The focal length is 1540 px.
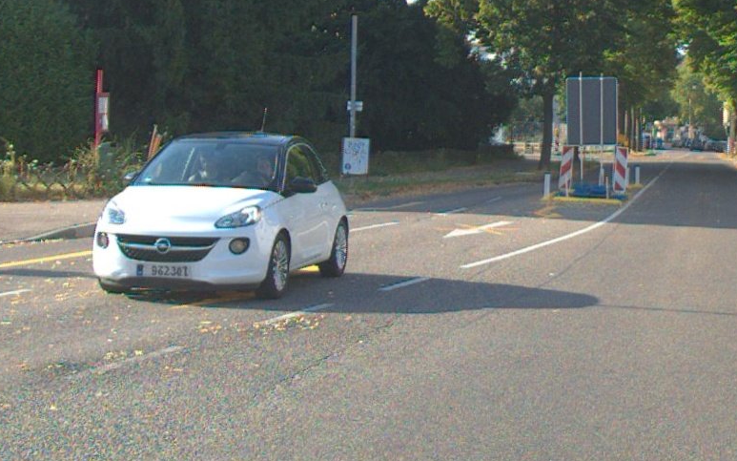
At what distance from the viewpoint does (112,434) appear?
7.95 metres

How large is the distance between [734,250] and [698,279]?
5.18 metres

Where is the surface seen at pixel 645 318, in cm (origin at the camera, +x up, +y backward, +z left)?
(-74, -1339, -242)

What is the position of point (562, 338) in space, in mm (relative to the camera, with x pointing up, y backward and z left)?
(-799, -11988, -1513)

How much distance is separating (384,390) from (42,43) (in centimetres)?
3265

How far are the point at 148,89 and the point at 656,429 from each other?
38413mm

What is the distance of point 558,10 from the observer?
55422 mm

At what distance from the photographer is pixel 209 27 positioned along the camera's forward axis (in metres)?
43.0

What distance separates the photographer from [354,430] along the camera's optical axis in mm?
8141

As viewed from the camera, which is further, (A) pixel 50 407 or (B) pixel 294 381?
(B) pixel 294 381

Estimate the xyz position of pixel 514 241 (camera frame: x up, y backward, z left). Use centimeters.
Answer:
(-16, -2218, -210)

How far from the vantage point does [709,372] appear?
10.4 meters

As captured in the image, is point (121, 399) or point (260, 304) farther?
point (260, 304)

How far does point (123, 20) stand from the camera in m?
45.7

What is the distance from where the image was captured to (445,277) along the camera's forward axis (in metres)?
16.8

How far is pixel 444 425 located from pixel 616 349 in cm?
334

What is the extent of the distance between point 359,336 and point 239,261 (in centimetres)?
229

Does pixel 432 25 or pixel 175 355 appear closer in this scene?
pixel 175 355

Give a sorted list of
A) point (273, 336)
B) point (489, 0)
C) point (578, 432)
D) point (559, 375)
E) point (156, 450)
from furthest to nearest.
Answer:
point (489, 0) → point (273, 336) → point (559, 375) → point (578, 432) → point (156, 450)

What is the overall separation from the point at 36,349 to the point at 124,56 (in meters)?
32.7

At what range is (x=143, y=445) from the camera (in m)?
7.62

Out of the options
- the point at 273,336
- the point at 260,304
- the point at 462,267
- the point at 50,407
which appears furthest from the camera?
the point at 462,267

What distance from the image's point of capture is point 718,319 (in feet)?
44.2
